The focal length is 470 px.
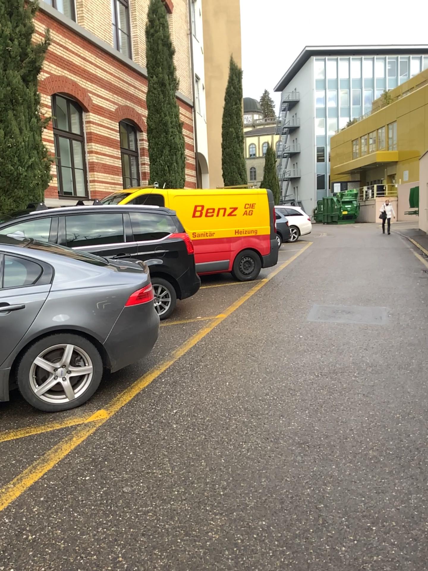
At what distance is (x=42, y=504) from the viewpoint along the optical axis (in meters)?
2.55

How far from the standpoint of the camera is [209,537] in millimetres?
2256

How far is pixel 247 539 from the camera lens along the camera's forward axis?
88.0 inches

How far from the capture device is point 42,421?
11.6ft

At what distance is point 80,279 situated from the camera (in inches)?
159

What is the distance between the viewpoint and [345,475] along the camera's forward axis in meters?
2.72

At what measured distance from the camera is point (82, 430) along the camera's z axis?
11.1 feet

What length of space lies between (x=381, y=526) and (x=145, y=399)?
2118 millimetres

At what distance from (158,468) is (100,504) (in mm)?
427

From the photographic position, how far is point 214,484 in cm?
267

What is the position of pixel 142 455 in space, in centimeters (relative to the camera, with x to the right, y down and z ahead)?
(-45, 112, 302)

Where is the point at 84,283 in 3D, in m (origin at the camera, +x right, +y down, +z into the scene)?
(-1.06, 0.03, 3.91)

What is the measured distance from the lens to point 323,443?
3.08 meters

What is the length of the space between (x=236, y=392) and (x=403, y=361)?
5.50 feet

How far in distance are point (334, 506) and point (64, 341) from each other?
7.47ft

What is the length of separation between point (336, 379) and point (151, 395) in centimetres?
162

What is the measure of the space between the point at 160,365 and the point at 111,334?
3.13 ft

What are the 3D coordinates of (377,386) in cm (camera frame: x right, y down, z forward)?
(138, 90, 398)
